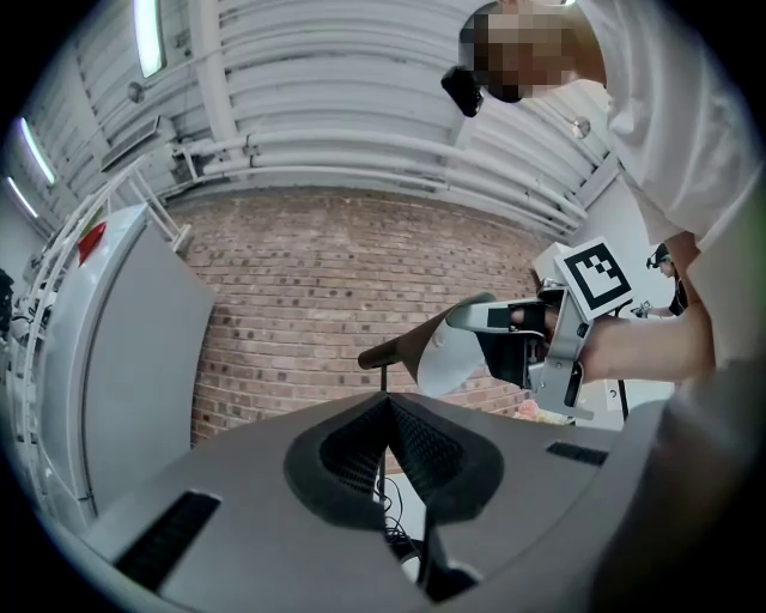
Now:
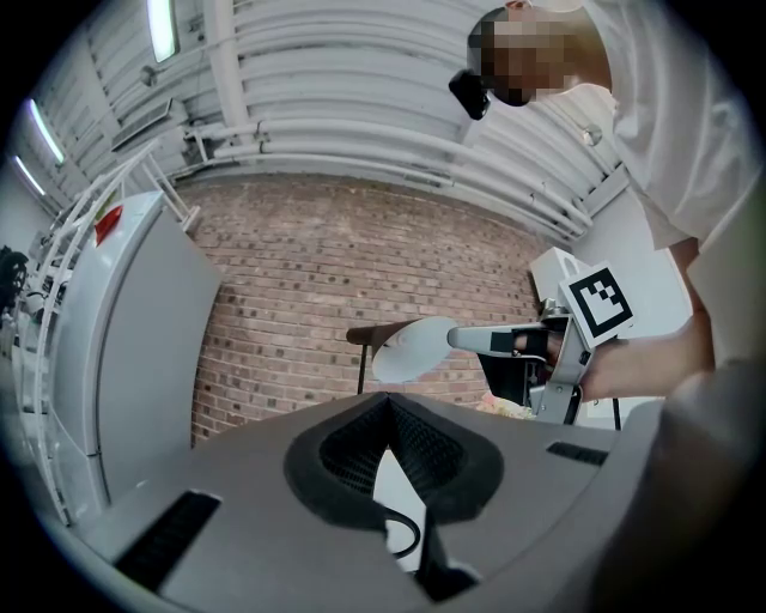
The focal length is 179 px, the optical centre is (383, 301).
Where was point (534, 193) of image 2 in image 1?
[528, 191]
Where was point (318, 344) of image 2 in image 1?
[324, 364]
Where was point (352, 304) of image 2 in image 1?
[357, 318]
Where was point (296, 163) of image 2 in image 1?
[287, 176]
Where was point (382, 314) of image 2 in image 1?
[390, 326]
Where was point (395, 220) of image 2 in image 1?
[394, 228]
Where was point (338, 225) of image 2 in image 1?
[335, 236]
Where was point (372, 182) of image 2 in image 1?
[367, 191]
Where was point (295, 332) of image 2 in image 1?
[296, 352]
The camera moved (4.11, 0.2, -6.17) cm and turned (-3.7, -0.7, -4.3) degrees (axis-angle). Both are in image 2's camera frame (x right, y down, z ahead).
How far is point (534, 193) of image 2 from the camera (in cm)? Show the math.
Same point in image 1: (528, 191)
Lens distortion: too large to triangulate
Depth by eye: about 126.4 cm
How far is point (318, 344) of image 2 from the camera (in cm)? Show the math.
Same point in image 1: (324, 364)
Lens distortion: small
Without the rotation = (324, 364) rotated by (3.7, 0.7, 4.3) degrees = (324, 347)
Shift in x = 324 - 318 = 6 px, too small to triangulate
Depth by eye: about 81.8 cm
